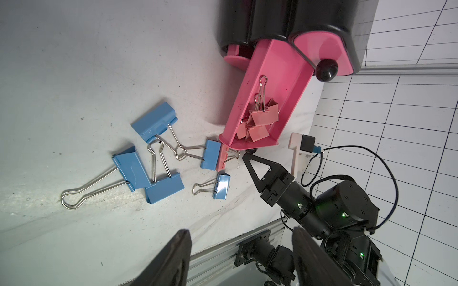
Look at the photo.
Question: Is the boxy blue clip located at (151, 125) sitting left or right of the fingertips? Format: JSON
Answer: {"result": "left"}

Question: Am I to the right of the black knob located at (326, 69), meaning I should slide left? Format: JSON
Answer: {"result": false}

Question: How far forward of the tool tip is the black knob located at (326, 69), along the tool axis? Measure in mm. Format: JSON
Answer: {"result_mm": 191}

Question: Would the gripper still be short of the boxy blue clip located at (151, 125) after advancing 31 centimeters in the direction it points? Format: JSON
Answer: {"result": false}

